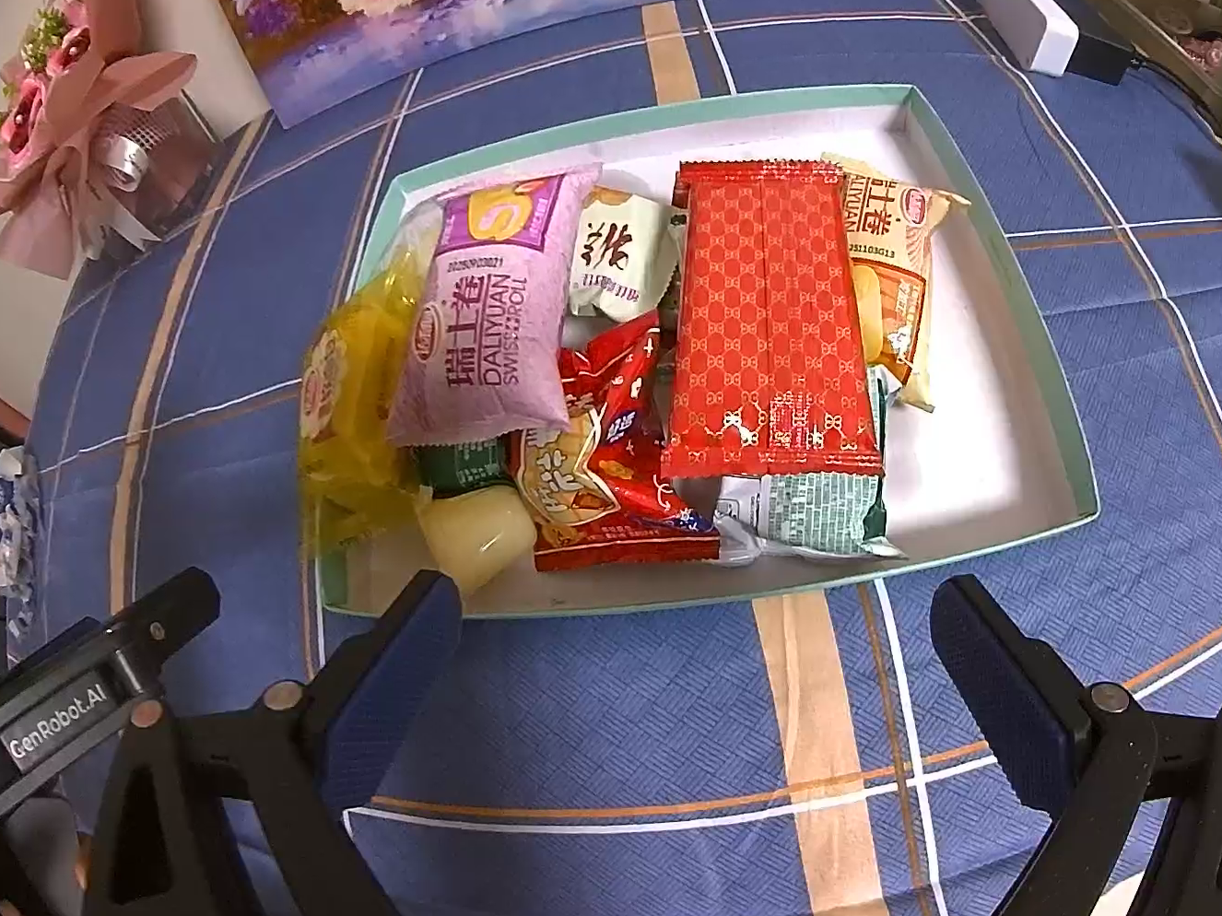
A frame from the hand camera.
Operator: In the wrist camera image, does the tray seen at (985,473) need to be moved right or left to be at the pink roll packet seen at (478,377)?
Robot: left
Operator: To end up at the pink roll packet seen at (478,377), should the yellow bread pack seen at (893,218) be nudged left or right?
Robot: left
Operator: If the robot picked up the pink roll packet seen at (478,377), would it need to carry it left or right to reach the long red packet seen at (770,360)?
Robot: right
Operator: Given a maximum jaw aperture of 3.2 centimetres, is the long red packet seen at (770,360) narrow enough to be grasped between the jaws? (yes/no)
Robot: No
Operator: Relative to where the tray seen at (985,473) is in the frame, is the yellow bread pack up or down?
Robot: up
